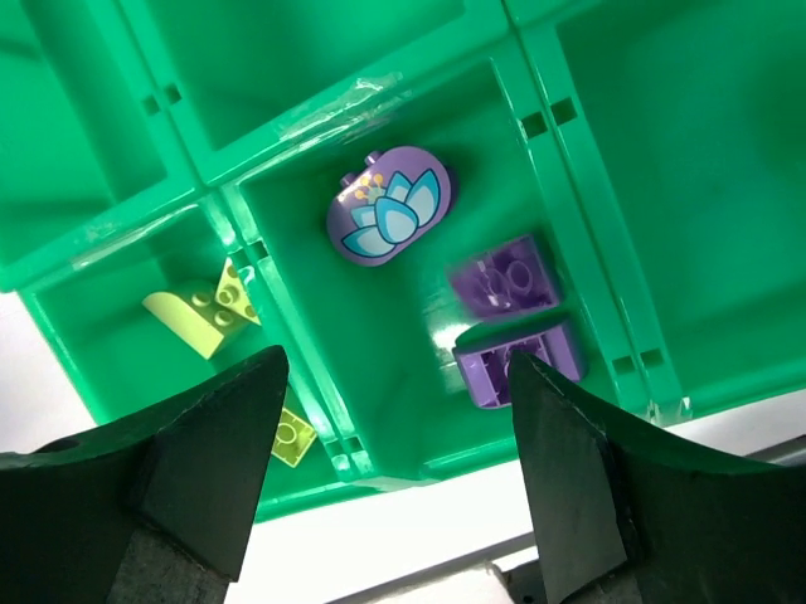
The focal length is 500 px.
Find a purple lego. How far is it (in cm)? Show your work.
Position in the image: (391, 204)
Opposite edges: (333, 244), (438, 161)
Size in pixels = √((438 − 333)² + (244 − 161)²) = 134 px
True size ≈ 6.1 cm
Depth = focal length × true size ÷ size in pixels = 500 × 6.1 ÷ 134 = 22.8 cm
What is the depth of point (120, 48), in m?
0.175
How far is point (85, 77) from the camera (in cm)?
26.9
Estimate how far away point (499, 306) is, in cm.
23.9
